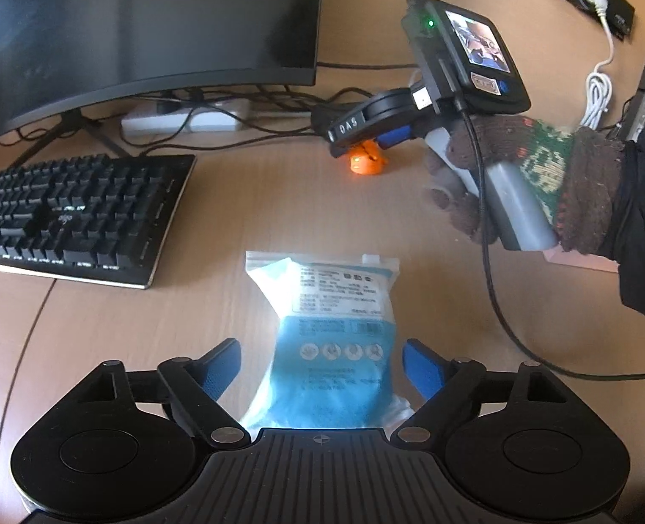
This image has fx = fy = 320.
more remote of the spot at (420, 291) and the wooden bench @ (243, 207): wooden bench @ (243, 207)
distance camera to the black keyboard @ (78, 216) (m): 0.202
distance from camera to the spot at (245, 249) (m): 0.240
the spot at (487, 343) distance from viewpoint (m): 0.200
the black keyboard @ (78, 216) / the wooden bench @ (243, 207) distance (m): 0.150
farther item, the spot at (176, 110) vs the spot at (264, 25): spot at (176, 110)
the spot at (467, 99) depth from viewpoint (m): 0.152
